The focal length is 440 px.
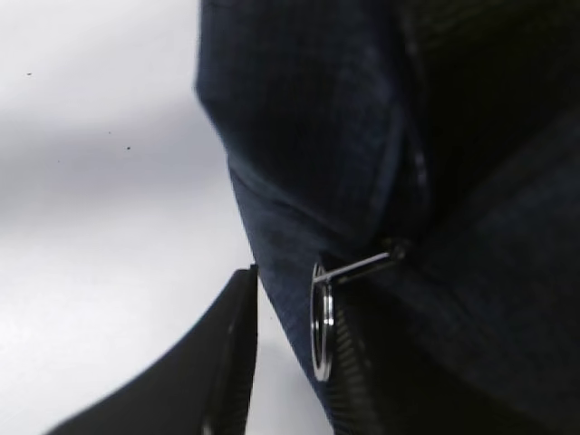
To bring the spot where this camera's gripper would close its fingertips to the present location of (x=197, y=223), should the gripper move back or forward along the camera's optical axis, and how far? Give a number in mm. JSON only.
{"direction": "forward", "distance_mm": 69}

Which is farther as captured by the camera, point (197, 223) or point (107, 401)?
point (197, 223)

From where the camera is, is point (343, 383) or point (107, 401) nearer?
point (107, 401)

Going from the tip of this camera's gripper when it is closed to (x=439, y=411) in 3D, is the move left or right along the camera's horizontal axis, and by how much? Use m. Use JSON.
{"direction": "right", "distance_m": 0.021}

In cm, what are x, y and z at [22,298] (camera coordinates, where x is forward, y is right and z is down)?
(17.6, -10.6, 3.8)

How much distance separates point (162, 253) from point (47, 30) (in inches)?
6.00

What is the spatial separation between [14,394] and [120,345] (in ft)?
0.128

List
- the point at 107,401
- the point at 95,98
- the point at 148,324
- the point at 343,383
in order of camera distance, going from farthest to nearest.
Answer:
the point at 95,98 → the point at 148,324 → the point at 343,383 → the point at 107,401

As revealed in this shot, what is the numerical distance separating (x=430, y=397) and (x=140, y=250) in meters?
0.147

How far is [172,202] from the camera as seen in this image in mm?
195

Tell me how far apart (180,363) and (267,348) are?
0.318 feet

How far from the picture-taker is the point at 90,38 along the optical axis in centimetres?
24.1

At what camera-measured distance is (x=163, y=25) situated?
245 mm

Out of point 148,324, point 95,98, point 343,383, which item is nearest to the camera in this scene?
point 343,383

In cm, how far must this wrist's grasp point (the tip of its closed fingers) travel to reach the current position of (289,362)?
5.5

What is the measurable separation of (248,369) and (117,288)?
0.097 metres

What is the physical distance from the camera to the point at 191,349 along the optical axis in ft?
0.256

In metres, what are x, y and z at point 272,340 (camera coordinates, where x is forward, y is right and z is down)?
(0.167, -0.007, 0.052)

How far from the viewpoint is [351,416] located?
0.265ft

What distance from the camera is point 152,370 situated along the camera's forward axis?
0.072 m

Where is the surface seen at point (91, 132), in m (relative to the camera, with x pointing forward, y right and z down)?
(0.212, -0.095, -0.032)

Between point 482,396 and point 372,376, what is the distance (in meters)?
0.016

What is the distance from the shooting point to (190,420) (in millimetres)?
57

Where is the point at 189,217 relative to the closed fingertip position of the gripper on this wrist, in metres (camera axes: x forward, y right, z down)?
(0.071, -0.043, -0.019)

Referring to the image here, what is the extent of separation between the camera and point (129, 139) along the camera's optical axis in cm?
21.0

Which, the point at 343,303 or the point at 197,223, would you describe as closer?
the point at 343,303

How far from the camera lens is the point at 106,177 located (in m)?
0.201
